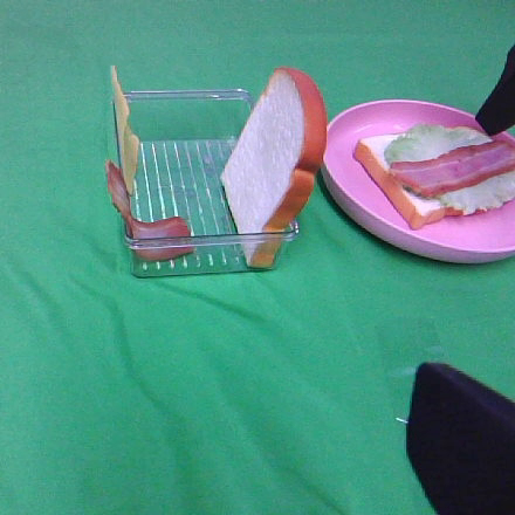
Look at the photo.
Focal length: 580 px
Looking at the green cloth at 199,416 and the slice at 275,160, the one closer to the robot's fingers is the green cloth.
